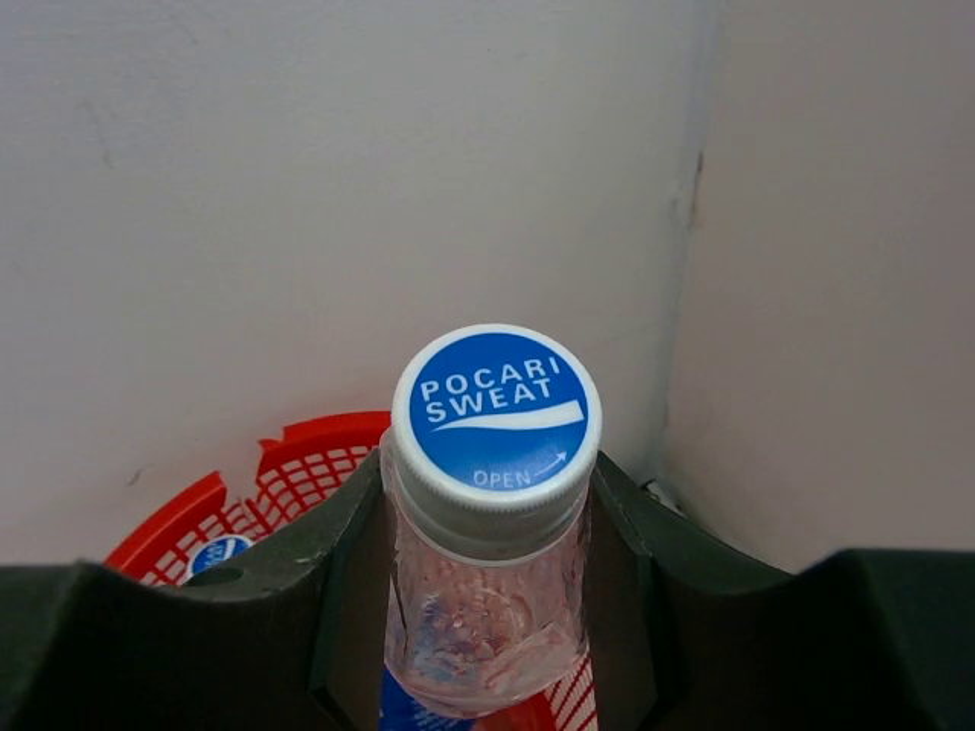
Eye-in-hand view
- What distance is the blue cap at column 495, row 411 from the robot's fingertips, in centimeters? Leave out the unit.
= 4.7
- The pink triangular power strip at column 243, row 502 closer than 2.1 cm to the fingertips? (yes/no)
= No pink triangular power strip in view
